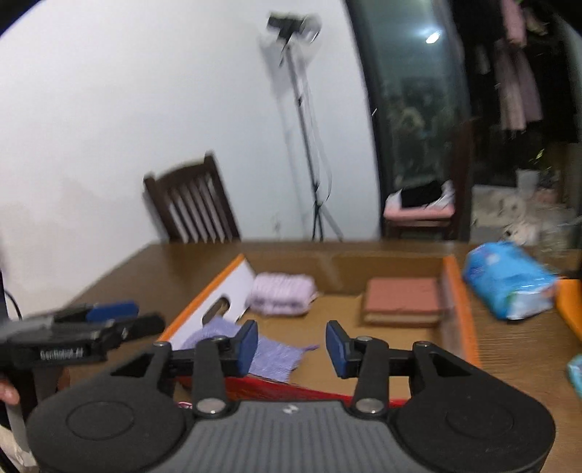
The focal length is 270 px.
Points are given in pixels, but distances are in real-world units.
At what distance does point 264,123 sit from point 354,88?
61.7 centimetres

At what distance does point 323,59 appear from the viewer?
134.4 cm

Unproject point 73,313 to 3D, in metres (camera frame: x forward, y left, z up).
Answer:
(0.193, 0.208, -0.047)

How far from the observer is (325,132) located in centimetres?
160.1

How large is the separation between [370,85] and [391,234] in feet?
3.197

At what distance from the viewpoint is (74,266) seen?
2.012 feet

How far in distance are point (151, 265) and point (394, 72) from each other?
5.799 feet

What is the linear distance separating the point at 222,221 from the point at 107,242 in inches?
21.46

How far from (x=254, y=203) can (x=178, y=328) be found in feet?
4.082

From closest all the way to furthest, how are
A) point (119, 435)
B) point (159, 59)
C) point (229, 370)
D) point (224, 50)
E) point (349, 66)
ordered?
point (119, 435) → point (229, 370) → point (159, 59) → point (224, 50) → point (349, 66)

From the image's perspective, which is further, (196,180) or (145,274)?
(196,180)

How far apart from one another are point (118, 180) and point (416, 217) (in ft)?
4.519

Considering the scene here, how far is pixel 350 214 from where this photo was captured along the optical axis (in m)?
1.854

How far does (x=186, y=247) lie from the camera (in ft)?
2.443

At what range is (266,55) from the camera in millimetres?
1427

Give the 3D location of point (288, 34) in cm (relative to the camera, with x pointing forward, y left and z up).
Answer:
(115.3, 1.9, 133.2)

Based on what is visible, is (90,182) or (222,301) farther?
(90,182)

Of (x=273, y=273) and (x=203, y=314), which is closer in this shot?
(x=203, y=314)

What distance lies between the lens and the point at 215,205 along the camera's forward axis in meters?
1.125

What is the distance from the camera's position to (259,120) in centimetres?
147.1

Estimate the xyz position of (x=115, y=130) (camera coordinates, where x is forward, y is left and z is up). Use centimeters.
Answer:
(67.7, 58.6, 44.1)

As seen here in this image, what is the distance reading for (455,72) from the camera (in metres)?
1.143

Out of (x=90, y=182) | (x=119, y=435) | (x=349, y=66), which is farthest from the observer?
(x=349, y=66)
